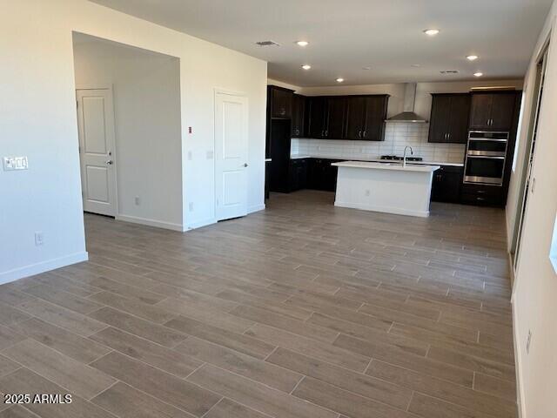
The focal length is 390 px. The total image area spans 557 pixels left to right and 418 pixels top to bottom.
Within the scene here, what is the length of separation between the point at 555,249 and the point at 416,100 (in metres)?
8.21

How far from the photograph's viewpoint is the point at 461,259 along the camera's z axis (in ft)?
15.7

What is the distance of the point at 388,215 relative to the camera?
7.34m

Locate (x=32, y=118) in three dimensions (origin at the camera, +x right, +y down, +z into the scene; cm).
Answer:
(-231, -85, 369)

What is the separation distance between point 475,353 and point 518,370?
30cm

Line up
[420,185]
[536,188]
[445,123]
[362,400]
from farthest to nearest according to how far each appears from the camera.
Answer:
1. [445,123]
2. [420,185]
3. [536,188]
4. [362,400]

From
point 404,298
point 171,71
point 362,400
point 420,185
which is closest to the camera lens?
point 362,400

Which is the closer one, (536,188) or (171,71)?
(536,188)

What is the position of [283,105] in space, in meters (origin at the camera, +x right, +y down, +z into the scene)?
(0.11, -2.37, 9.02)

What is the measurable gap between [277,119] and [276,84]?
987 mm

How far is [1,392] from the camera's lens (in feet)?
7.09

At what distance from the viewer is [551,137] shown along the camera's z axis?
7.99 feet

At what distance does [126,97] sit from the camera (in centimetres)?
589

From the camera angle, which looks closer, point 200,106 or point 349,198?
point 200,106

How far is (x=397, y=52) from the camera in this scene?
596 cm

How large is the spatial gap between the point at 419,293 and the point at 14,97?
162 inches

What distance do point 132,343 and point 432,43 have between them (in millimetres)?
5111

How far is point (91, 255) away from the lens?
4.54 meters

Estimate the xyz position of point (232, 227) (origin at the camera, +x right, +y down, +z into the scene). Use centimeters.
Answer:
(-71, 29, 610)

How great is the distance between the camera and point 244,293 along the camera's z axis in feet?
11.8

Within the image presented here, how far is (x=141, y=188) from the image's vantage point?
6020mm

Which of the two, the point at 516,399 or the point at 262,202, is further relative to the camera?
the point at 262,202

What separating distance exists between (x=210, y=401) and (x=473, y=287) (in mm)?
2906
